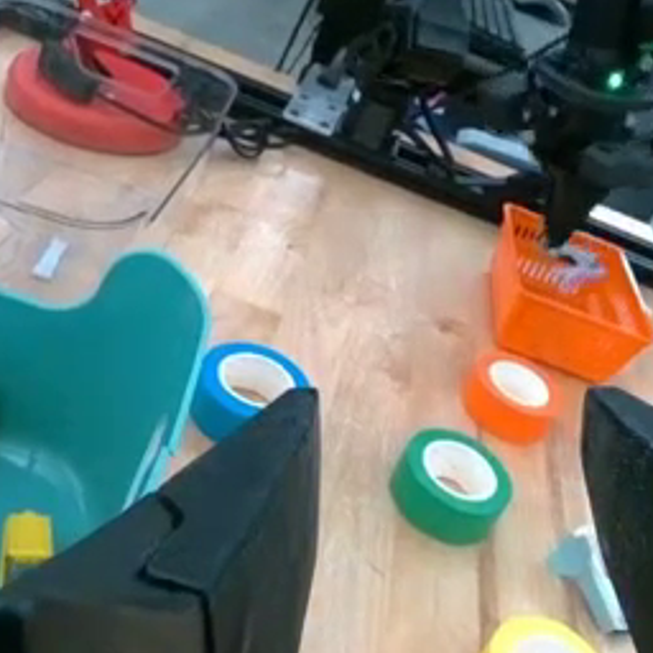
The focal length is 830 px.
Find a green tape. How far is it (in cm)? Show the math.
Location: (452, 483)
Endpoints: (400, 456), (499, 515)
Span in the image = sqrt((499 - 400)**2 + (515 - 456)**2) = 115 px
True span ~ 5.9 cm
Depth = focal length * true span / span in the image = 830 * 5.9 / 115 = 42.6 cm
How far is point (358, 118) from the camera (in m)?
0.801
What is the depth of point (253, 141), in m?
0.742
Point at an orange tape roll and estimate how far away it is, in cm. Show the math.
Location: (508, 394)
Endpoints: (465, 384), (554, 414)
Span in the image = sqrt((554 - 465)**2 + (414 - 384)**2) = 94 px
True span ~ 5.9 cm
Depth = focal length * true span / span in the image = 830 * 5.9 / 94 = 52.1 cm
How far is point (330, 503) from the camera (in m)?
0.423
